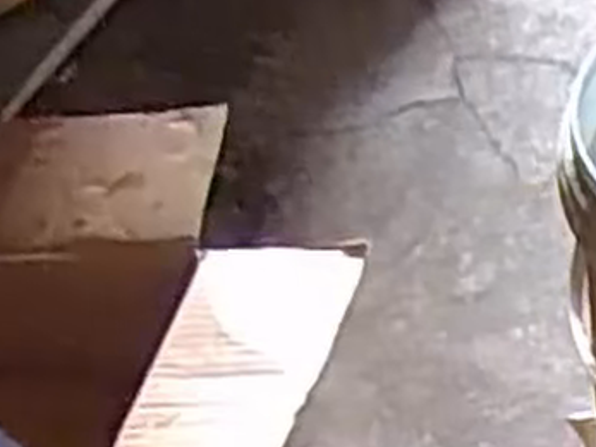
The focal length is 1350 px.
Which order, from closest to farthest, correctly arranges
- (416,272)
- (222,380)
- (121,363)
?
(222,380) → (121,363) → (416,272)

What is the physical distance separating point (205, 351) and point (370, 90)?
2.003 feet

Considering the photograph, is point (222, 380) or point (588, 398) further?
point (588, 398)

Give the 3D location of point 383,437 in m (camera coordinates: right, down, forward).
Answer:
(0.070, 0.174, 1.102)

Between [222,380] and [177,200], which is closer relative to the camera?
[222,380]

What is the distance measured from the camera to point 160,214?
0.924 meters

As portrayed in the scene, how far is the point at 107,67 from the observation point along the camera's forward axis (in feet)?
4.752

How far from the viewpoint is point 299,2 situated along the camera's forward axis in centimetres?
150.0

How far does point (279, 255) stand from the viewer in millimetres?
875

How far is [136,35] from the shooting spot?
56.31 inches

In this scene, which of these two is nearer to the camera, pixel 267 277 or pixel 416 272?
pixel 267 277

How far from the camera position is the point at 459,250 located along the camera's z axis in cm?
124.9

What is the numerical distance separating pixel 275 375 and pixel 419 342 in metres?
0.389

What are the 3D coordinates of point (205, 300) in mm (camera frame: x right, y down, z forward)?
(-56, 48, 872)

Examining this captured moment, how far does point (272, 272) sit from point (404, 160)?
50.4 centimetres

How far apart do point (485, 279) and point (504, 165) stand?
137mm

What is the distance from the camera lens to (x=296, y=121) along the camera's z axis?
1400mm

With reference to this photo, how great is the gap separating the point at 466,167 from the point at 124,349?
517mm

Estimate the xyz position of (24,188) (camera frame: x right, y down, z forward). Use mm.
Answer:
(-179, -24, 951)

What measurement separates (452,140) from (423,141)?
3.1 centimetres

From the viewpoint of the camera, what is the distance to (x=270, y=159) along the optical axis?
1.363m

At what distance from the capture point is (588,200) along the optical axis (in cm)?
79.0

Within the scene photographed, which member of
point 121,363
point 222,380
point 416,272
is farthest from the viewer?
point 416,272
